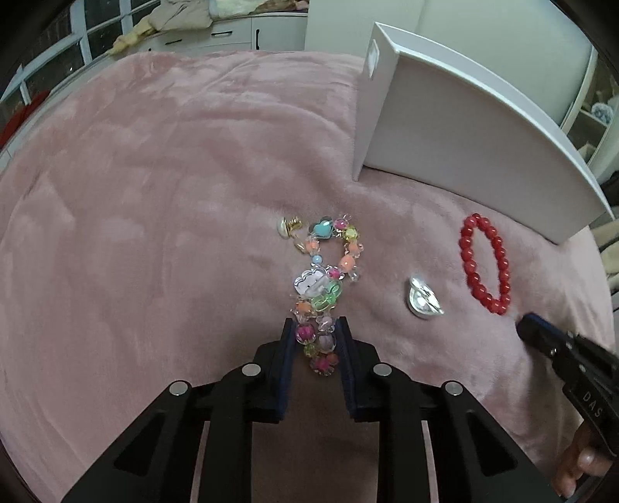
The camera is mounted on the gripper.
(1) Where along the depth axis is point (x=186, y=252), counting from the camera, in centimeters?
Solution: about 12.9 centimetres
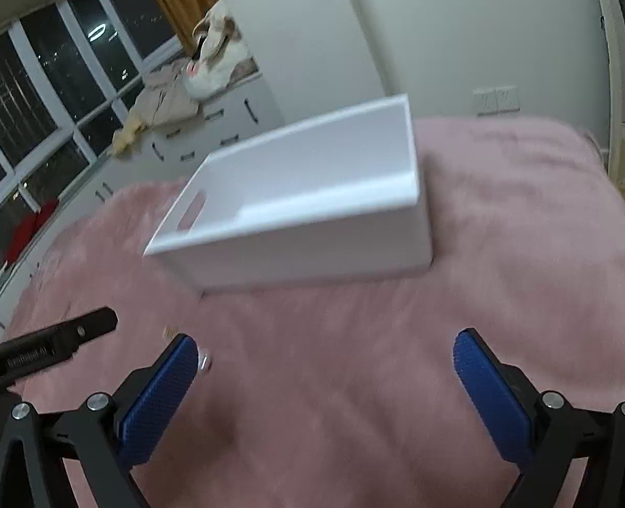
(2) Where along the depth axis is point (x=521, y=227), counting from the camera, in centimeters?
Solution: about 23.4 centimetres
